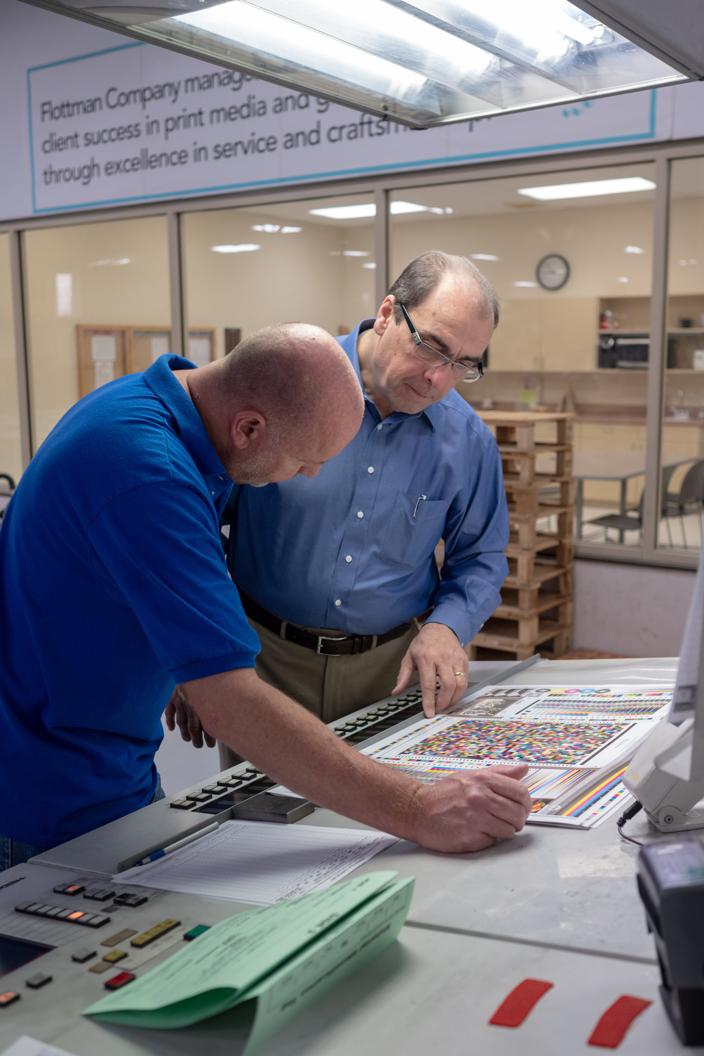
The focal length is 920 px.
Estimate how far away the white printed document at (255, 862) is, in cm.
120.3
